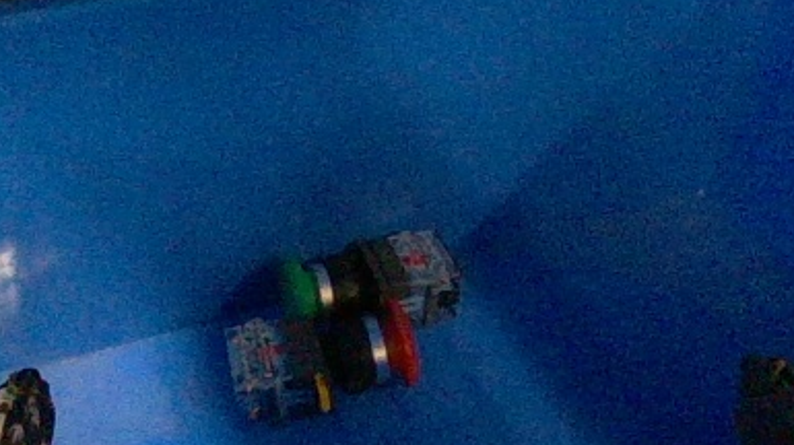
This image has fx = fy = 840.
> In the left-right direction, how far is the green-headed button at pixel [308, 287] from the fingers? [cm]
Left: 1.7cm.
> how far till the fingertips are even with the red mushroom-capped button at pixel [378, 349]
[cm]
17.9cm.
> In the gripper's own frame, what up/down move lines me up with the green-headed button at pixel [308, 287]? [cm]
Down: 13.8cm.
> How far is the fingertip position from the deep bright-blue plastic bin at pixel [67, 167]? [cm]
23.2cm.
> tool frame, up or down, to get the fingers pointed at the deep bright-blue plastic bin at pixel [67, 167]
Down.
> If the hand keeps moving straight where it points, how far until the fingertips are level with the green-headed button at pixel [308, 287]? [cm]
21.0cm.
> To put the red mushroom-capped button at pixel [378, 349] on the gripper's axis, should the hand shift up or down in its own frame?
Down.
